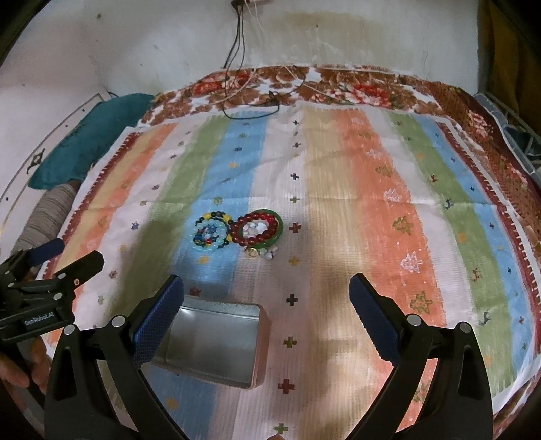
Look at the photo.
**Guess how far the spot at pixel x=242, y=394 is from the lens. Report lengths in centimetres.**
18.5 cm

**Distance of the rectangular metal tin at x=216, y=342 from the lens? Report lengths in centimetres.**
23.2 cm

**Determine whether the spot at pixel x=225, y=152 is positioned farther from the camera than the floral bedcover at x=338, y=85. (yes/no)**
no

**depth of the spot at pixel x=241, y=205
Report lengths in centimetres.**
37.0 cm

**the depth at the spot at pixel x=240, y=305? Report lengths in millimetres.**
208 mm

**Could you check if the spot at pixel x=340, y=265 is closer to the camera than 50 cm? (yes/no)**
yes

